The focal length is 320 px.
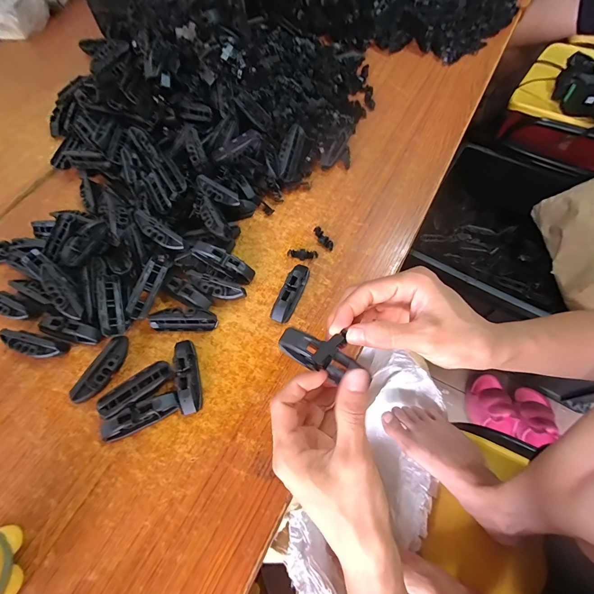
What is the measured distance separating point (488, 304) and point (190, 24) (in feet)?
2.404

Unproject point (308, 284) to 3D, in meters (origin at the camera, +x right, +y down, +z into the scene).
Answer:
(0.013, -0.014, 0.369)

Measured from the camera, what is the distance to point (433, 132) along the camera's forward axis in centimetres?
47.3

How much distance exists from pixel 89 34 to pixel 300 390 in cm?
83.9

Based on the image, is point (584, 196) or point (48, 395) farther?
point (584, 196)

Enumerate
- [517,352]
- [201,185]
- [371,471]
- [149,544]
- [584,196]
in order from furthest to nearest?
[584,196]
[201,185]
[149,544]
[517,352]
[371,471]

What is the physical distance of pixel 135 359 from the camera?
1.110 feet

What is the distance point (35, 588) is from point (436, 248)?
856mm

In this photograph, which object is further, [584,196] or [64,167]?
[584,196]

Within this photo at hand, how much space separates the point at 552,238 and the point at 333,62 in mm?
654

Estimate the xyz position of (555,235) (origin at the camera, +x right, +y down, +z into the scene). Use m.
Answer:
(0.608, -0.145, 0.761)

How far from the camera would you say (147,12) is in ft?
1.552

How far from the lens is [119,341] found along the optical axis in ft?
1.088

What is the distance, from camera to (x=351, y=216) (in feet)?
1.348

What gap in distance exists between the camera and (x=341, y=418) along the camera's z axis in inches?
7.89

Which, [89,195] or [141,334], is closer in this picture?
[141,334]

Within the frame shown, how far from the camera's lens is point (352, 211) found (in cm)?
41.4

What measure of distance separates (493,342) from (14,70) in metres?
0.914

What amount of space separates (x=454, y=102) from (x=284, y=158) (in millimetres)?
295

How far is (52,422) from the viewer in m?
0.315

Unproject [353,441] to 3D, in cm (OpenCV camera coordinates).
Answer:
(3.3, 8.5, 19.1)

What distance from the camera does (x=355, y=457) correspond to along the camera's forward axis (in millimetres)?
188

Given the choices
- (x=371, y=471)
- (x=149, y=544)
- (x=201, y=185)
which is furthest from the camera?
(x=201, y=185)
